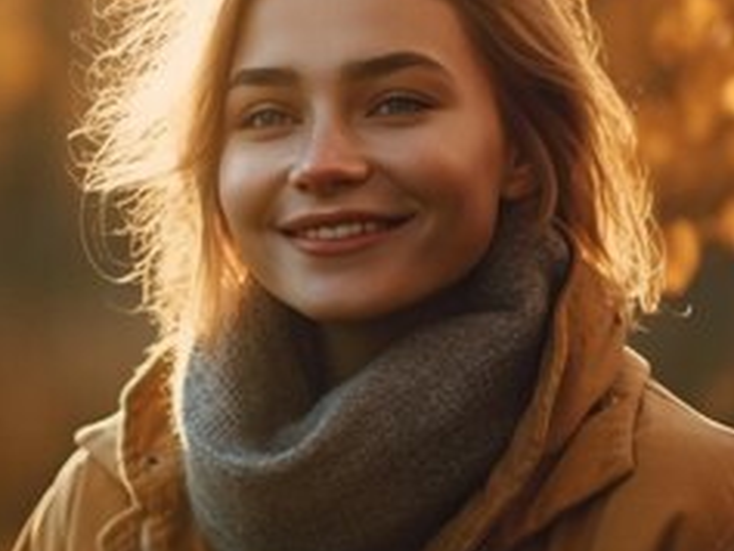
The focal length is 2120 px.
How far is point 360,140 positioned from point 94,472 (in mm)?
622

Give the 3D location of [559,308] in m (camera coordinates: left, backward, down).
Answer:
(-0.23, -2.57, 0.04)

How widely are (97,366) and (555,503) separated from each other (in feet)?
24.4

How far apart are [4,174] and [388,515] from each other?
1254cm

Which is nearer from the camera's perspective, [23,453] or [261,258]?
[261,258]

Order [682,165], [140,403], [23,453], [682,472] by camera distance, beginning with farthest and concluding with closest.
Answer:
[23,453]
[682,165]
[140,403]
[682,472]

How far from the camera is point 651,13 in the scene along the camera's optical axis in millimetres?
5563

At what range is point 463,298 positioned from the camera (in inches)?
105

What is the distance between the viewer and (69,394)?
891 centimetres

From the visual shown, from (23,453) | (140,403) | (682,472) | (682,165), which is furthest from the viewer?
(23,453)

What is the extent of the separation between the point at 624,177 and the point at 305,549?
75 cm

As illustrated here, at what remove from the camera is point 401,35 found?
260cm

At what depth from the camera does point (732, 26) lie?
149 inches

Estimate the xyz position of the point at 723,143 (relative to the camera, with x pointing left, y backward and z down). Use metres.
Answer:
(-0.99, -6.04, -0.37)

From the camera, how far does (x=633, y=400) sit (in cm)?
252

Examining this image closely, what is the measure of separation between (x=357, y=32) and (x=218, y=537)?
2.11 ft

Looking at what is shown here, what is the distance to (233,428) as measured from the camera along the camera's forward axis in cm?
265

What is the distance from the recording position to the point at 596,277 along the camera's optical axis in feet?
8.78

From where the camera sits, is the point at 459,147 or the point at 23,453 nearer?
the point at 459,147

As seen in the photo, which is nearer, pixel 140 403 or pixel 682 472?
pixel 682 472

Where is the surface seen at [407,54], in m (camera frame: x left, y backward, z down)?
(-0.05, -2.59, -0.27)

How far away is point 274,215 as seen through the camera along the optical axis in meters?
2.65

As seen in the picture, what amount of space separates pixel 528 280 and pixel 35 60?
12708mm
